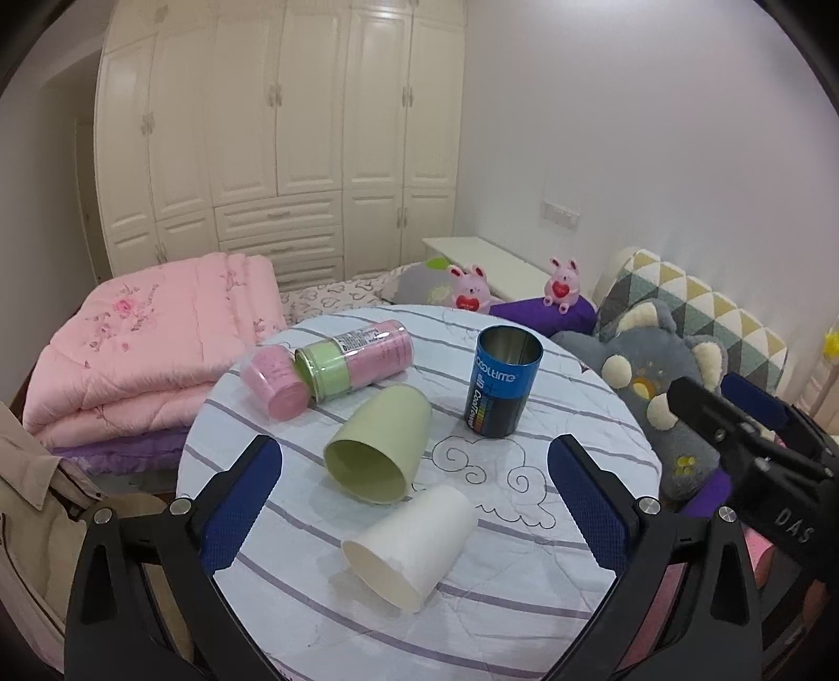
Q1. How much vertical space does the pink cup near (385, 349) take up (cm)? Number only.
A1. 6.2

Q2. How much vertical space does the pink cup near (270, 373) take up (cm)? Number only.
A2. 5.8

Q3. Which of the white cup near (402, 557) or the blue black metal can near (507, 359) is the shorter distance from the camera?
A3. white cup

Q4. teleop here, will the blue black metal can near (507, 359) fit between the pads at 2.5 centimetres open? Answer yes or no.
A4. No.

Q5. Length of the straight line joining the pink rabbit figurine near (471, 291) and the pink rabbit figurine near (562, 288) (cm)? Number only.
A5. 34.6

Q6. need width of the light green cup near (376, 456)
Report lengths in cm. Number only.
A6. 7.2

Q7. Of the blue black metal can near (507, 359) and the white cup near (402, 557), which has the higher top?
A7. blue black metal can

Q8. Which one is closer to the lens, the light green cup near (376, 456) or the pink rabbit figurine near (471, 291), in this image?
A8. light green cup

